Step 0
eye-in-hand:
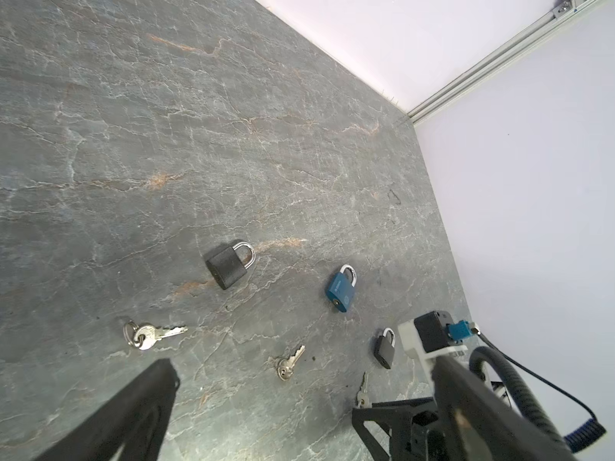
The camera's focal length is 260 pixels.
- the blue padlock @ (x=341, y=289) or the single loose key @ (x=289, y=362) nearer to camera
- The single loose key is nearer.
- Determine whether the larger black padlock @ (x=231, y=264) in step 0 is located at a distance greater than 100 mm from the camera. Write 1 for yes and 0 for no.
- 1
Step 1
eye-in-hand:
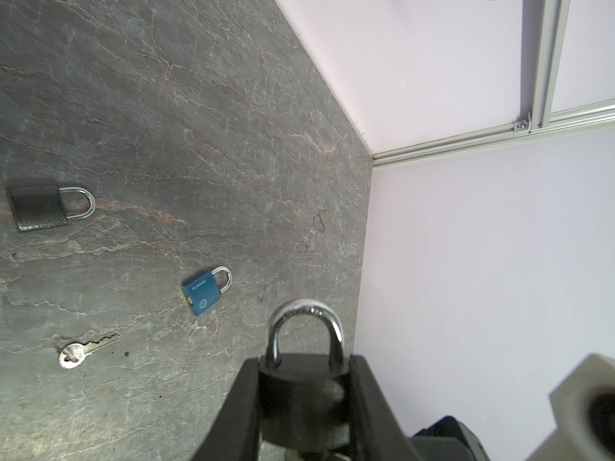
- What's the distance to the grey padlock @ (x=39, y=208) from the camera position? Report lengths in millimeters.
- Maybe 190 mm.
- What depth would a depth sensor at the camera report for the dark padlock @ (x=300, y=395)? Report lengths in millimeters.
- Its depth is about 77 mm.
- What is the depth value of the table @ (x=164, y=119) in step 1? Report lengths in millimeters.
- Approximately 283 mm.
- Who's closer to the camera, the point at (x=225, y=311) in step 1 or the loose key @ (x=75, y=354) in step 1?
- It's the loose key @ (x=75, y=354) in step 1.
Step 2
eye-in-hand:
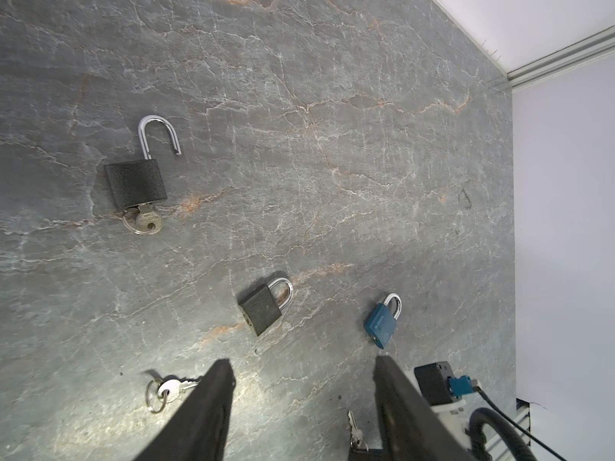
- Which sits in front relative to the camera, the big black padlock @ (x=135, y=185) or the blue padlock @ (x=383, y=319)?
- The big black padlock is in front.
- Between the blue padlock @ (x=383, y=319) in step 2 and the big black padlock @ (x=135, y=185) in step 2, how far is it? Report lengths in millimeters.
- Roughly 279 mm in a straight line.
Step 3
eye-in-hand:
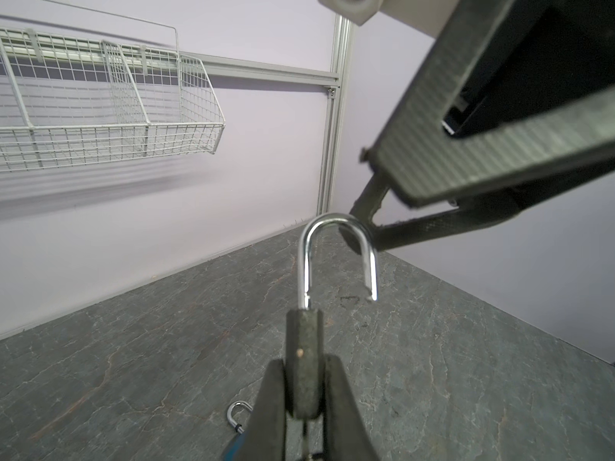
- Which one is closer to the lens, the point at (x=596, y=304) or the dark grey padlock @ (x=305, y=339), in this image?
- It's the dark grey padlock @ (x=305, y=339).
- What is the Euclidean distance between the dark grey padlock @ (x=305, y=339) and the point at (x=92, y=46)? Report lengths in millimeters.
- Best guess: 490 mm.
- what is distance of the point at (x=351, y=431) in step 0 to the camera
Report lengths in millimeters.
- It's roughly 305 mm from the lens.
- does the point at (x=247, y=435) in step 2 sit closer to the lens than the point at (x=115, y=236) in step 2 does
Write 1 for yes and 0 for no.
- 0
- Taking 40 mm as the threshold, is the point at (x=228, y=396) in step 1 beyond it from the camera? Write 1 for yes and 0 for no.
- 1
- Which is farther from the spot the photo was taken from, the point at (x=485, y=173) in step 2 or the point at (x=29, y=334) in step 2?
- The point at (x=485, y=173) in step 2 is the farther one.
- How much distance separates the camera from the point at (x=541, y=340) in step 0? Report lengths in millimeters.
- Its depth is about 586 mm.
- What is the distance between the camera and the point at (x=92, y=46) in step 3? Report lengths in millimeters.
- Roughly 351 mm.
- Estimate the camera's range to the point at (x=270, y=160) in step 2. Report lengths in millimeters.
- Looks like 246 mm.
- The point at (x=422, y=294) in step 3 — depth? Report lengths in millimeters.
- 570 mm.
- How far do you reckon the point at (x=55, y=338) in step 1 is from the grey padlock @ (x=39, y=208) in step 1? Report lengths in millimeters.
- Approximately 99 mm.
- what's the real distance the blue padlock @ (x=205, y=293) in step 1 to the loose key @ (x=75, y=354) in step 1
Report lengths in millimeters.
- approx 119 mm
